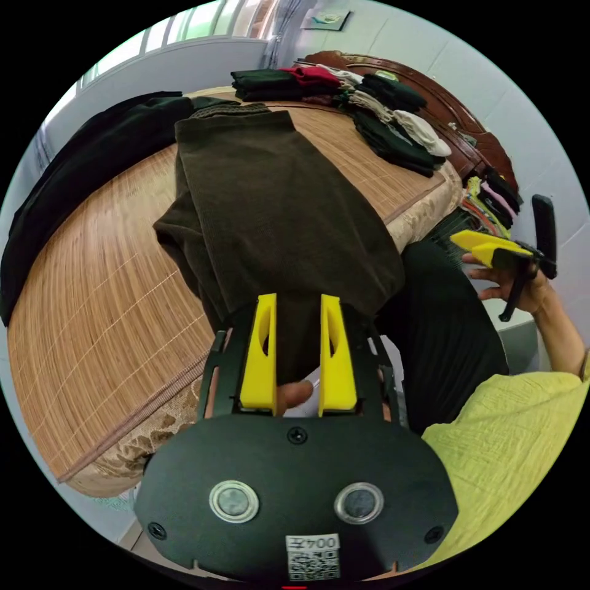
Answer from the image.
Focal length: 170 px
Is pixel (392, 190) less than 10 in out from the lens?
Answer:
no
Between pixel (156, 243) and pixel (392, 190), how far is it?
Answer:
21 in
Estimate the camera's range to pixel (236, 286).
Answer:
6 in
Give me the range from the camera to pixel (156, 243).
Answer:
8 in
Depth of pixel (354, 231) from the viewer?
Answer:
9 in
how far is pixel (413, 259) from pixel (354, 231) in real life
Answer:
7 in
